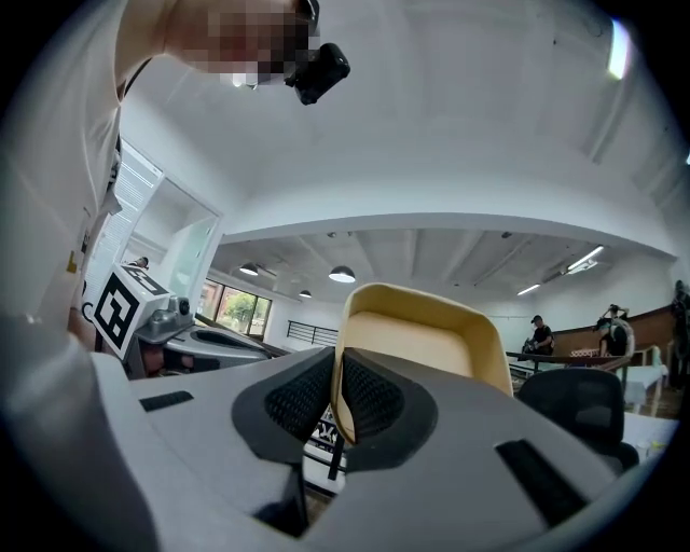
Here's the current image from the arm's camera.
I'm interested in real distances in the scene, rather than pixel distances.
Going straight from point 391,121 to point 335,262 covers 5.01 meters.
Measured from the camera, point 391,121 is 1.55 meters away.
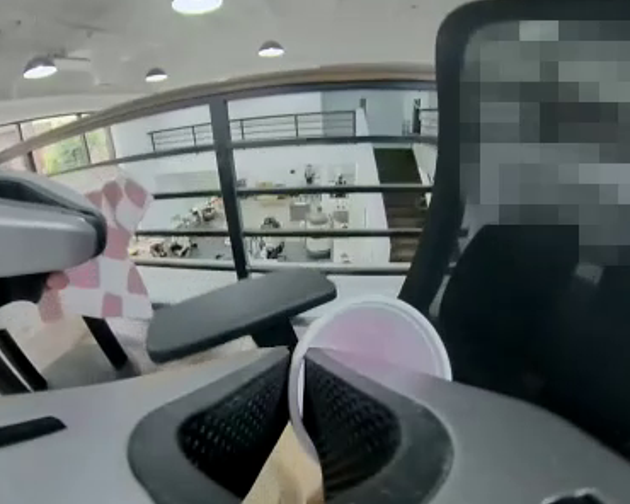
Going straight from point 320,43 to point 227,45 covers 2.44 meters.
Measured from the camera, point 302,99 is 6.38 meters away.
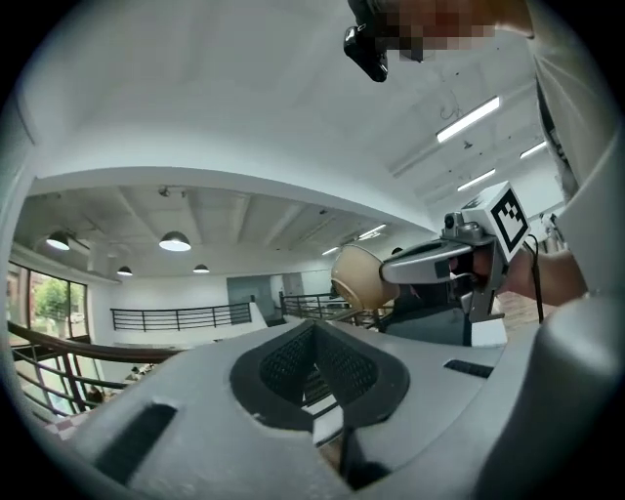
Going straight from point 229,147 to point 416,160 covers 3.95 meters.
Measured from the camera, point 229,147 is 1.04 meters away.
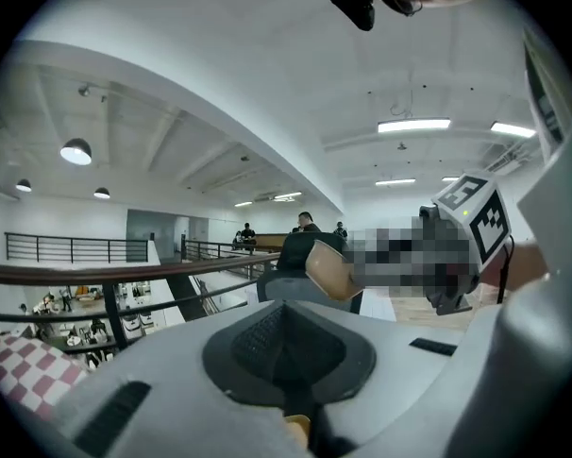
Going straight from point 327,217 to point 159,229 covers 7.59 meters.
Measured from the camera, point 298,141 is 2.17 meters away.
